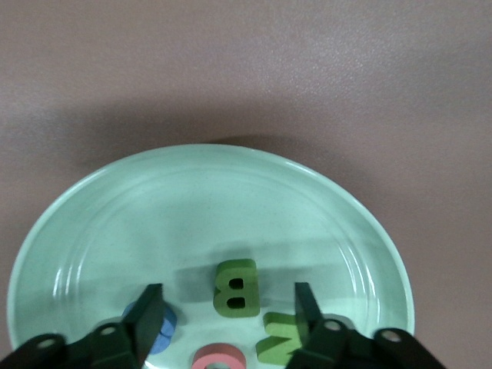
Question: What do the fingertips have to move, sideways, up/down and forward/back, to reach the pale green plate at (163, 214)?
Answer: The fingertips need to go 0.03 m to the left, 0.05 m up and 0.01 m back.

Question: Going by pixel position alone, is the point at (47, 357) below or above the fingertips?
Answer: The point at (47, 357) appears below the fingertips in the photo.

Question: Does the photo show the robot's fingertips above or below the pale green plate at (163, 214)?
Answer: In the photo, the robot's fingertips are below the pale green plate at (163, 214).

